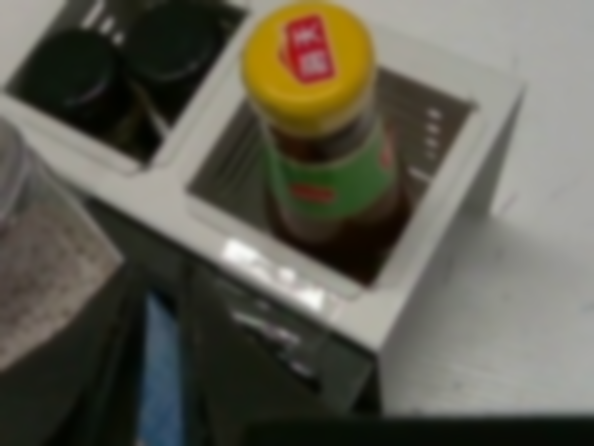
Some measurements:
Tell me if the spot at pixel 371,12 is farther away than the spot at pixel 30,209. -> Yes.
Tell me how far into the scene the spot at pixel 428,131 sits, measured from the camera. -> 31 centimetres.
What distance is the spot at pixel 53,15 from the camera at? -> 31 centimetres.
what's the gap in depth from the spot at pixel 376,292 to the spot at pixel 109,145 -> 5 centimetres.
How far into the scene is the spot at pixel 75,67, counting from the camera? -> 30 centimetres.
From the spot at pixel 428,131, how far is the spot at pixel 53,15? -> 16 centimetres.
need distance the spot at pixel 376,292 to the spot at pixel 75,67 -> 15 centimetres.
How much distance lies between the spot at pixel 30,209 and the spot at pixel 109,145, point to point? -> 14 centimetres.
